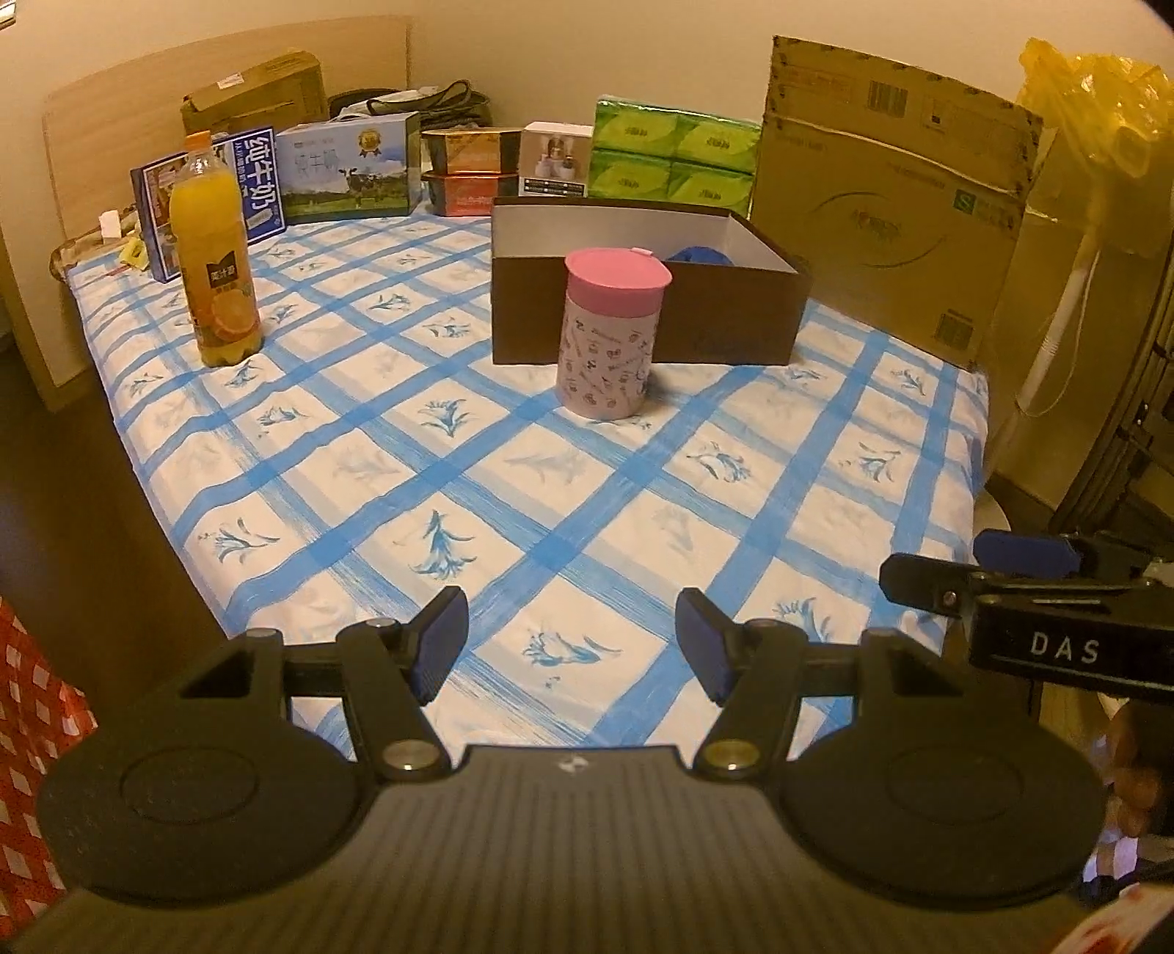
Operator: What's the camera's distance to the orange juice bottle @ (213, 257)? A rough figure will do. Answer in a sentence.
Robot: It's roughly 451 mm from the lens.
Operator: Camera-to-blue-checked bed @ (514, 478) range? A rough figure will do. Tell me briefly.
Robot: 421 mm, roughly.
Operator: How far away does the large cardboard box @ (888, 213) sit from the point where this was shot? A rough figure will do. Tell me briefly.
Robot: 585 mm.
Operator: Please work out how wide the pink-lidded cup @ (613, 335) is. A rough figure will do. Tell me briefly.
Robot: 79 mm or so.
Operator: How do the pink-lidded cup @ (613, 335) and the brown open box @ (723, 320) compare, which is closer to the camera? Answer in a sentence.
Robot: The pink-lidded cup is nearer the lens.
